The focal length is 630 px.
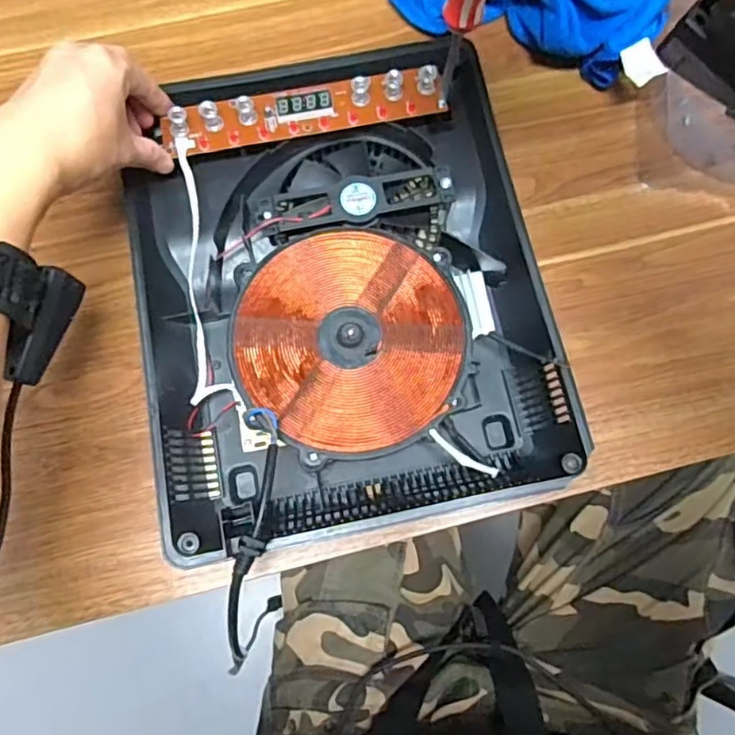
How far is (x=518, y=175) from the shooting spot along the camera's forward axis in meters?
0.508

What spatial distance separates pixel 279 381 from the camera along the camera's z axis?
409 millimetres

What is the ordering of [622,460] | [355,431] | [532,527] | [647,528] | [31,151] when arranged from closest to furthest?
[31,151]
[355,431]
[622,460]
[647,528]
[532,527]

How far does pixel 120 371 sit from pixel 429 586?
13.54 inches

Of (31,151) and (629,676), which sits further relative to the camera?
(629,676)

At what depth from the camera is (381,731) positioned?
512mm

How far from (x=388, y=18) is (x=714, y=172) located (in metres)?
0.308

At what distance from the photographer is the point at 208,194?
1.536 ft

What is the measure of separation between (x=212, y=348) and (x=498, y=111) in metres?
0.300

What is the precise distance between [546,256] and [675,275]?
0.332ft

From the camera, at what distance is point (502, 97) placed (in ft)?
1.703

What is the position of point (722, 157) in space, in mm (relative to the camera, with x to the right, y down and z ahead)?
(292, -173, 515)

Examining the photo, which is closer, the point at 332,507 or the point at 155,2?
the point at 332,507

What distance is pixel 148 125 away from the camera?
0.460m

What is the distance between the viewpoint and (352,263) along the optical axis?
0.432m

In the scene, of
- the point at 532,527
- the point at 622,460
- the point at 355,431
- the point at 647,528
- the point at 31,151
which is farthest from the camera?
the point at 532,527

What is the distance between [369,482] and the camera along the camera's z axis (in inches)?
16.99

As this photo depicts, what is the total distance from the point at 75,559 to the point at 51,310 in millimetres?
180

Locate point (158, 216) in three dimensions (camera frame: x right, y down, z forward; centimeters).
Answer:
(-15.4, -11.1, 46.0)

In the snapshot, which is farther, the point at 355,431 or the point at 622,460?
the point at 622,460

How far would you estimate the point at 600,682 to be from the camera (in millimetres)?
539

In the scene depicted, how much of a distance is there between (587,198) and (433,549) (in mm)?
351

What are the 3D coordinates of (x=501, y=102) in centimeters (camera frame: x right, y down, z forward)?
(11.1, -21.9, 51.8)
